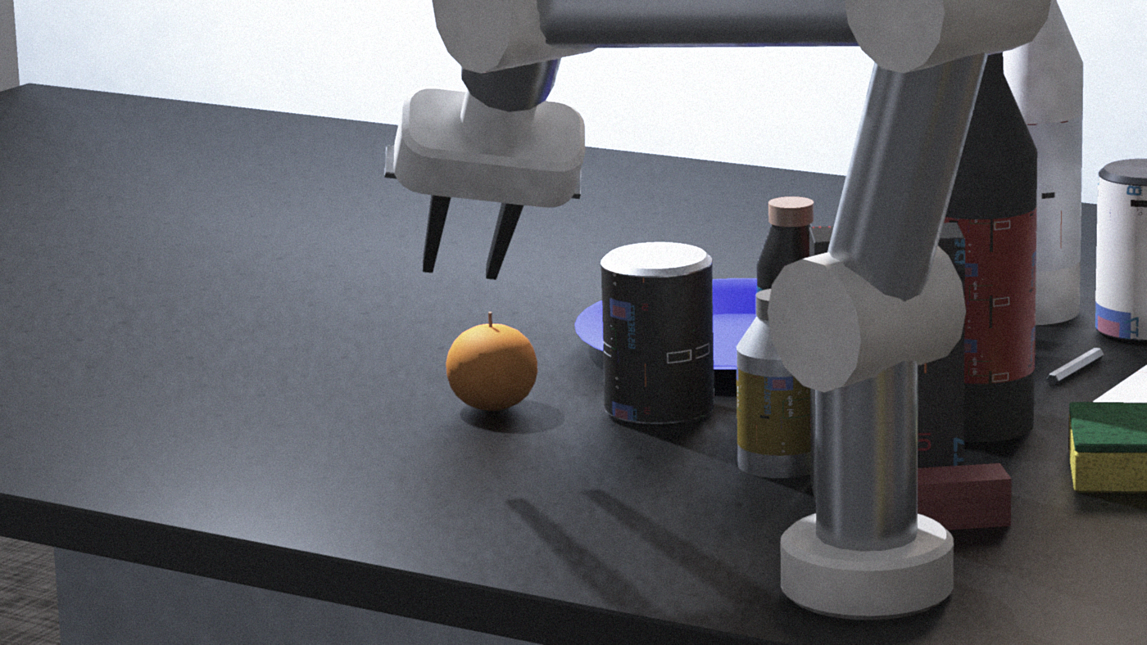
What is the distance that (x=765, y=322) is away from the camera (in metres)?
2.143

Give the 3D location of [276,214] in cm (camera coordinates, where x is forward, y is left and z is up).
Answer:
(283.5, 24.8, 9.1)

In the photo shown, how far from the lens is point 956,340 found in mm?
1917

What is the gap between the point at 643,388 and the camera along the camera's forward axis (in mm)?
2249

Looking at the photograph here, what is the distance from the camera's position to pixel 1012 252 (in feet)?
7.158

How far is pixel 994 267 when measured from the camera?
2.180 metres

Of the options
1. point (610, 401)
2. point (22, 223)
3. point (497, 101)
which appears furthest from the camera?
point (22, 223)

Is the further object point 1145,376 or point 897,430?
point 1145,376

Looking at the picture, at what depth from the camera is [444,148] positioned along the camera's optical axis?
2.071m

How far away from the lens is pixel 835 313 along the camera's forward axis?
187.2cm

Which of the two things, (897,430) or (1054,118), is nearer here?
(897,430)

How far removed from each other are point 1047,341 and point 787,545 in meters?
0.543

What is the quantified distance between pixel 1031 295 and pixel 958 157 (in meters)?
0.371

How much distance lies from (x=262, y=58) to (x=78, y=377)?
2.800ft

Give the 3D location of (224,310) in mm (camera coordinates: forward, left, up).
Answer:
(2558, 262, 9)

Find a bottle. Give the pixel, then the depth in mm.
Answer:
[769, 406], 2142 mm

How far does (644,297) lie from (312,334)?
35.3 centimetres

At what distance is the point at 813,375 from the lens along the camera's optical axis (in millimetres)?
1896
